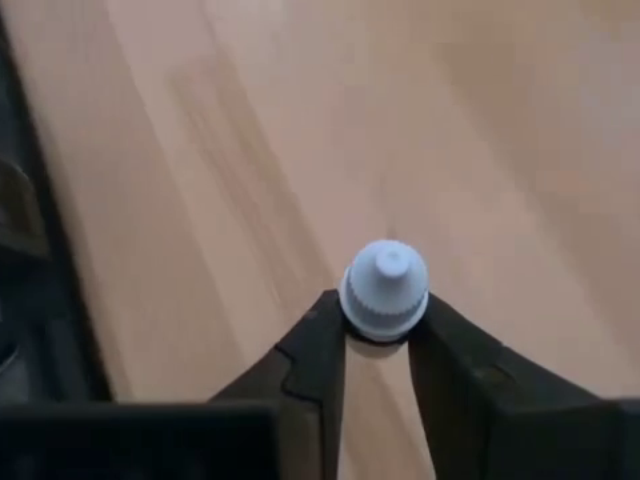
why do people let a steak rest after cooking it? resting helps the meat hold onto its juices when you cut it.
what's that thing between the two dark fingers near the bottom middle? it looks like a small bottle with a pale, ridged cap that narrows to a tip.
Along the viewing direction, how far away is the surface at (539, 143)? 7.9 inches.
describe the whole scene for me a black gripper is holding a small item with a pale, ridged cap above a light wooden surface. the wood has visible grain and slightly darker strips running diagonally. there's something dark along the left edge, but it's too blurry to make out clearly.
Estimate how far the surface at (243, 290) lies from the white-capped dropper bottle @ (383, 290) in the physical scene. 4.3 inches.
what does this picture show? it shows a dark gripper holding a small pale-capped object over a light wood surface.
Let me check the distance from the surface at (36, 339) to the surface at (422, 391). 6.0 inches.
